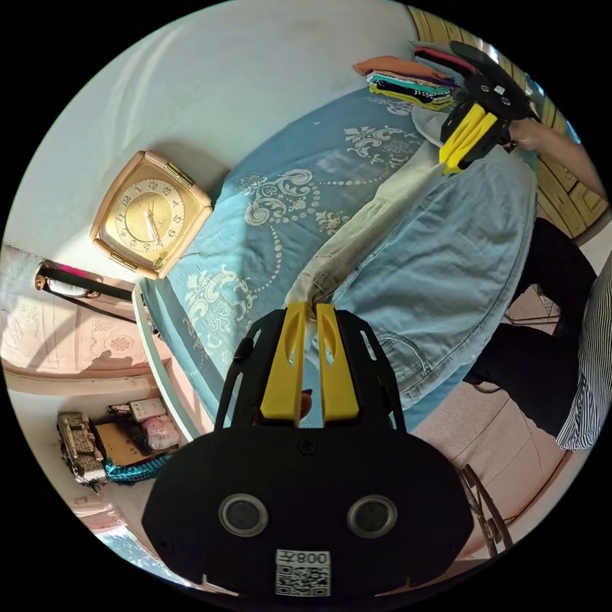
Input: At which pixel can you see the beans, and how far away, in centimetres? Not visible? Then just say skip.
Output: skip
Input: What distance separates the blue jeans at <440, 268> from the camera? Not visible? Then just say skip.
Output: Around 35.2 centimetres.
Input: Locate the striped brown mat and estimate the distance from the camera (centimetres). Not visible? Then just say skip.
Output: skip
